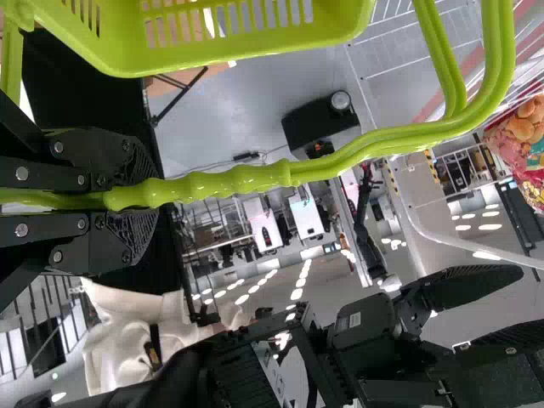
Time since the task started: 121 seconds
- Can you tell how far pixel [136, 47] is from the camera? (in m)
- 0.29 metres
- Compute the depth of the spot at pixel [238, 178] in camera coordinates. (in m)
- 0.15 metres
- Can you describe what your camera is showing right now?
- A shopping cart's bright handle and part of a slotted basket are seen close up between black gripper parts, with a robot arm below and a store-like room with shelving and ceiling lights behind.
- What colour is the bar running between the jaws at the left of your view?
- Lime green
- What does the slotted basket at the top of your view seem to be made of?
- Plastic
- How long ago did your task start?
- Your task started 121 seconds ago.
